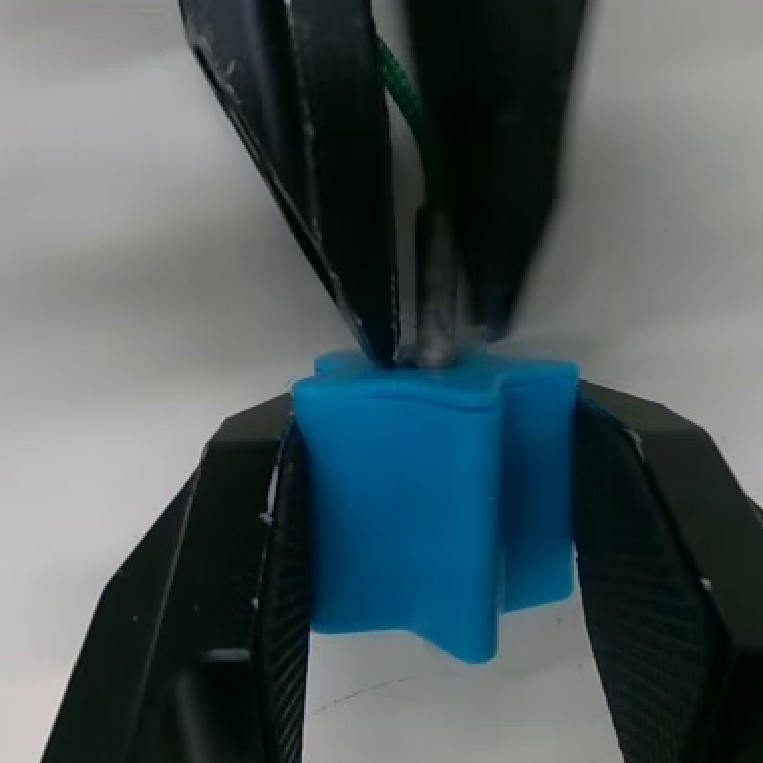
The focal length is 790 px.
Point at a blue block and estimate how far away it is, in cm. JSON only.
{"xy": [437, 506], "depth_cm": 8.0}
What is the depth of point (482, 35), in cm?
7.6
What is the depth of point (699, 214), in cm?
10.8
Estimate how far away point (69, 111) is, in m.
0.104
